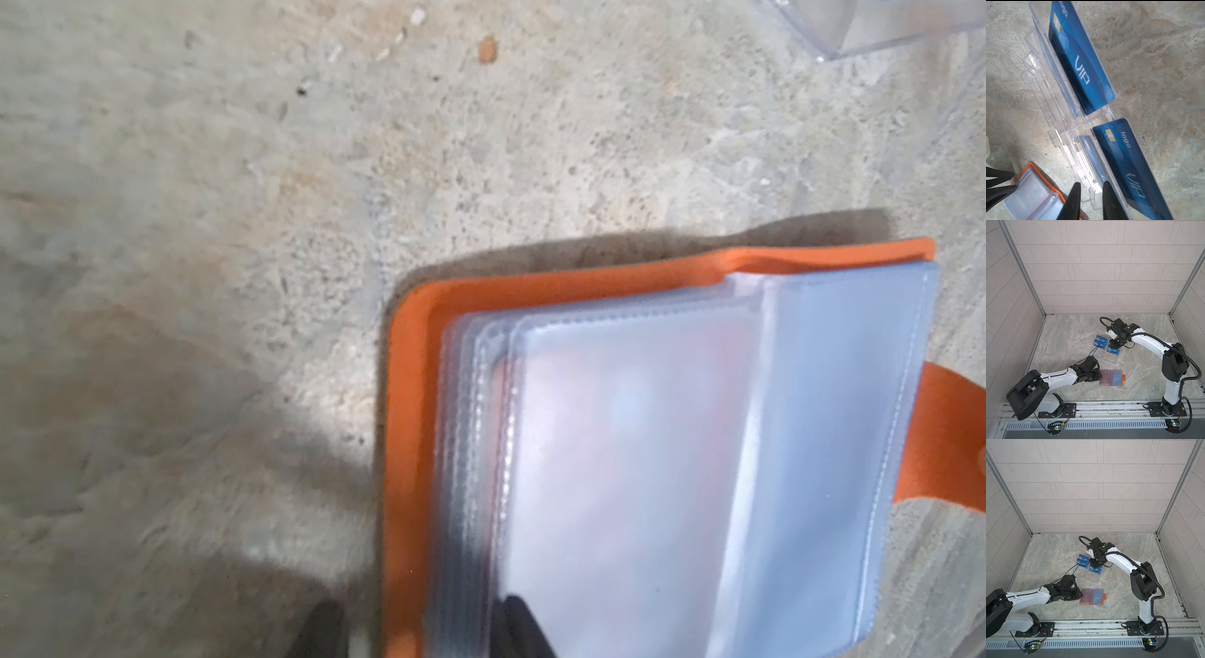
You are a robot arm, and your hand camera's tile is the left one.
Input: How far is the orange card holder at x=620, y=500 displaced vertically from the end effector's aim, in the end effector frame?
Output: up by 0.3 cm
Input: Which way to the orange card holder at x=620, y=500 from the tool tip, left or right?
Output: right
